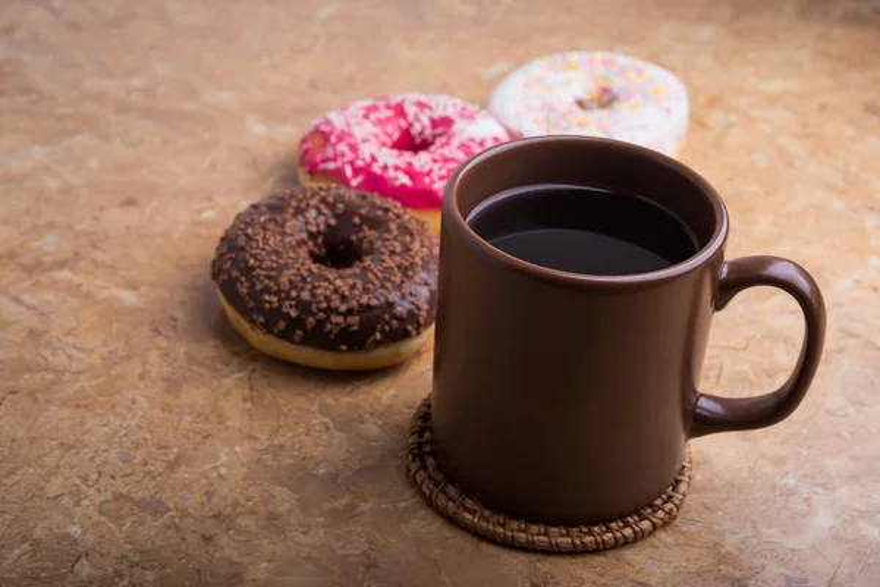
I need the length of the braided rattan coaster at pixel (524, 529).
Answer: about 8.3 centimetres
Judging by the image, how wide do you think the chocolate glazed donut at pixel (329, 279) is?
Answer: about 7.9 centimetres
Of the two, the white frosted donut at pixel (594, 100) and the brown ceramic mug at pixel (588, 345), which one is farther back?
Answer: the white frosted donut
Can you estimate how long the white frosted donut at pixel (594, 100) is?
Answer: about 8.5 centimetres
